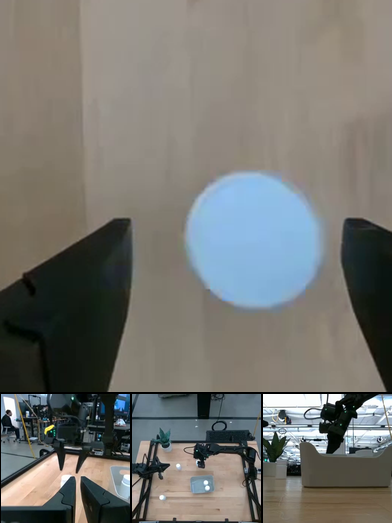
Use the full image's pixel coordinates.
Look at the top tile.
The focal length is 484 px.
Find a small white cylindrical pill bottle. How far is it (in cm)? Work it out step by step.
Position in the image: (254, 239)
Opposite edges: (204, 191), (303, 290)
Size in pixels = √((303 − 204)² + (290 − 191)²) = 140 px
Real size ≈ 3.7 cm
Distance from the camera = focal length × real size / size in pixels = 484 × 3.7 / 140 = 12.8 cm
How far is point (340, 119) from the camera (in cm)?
20.0
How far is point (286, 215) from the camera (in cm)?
12.8
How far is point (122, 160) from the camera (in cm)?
20.2
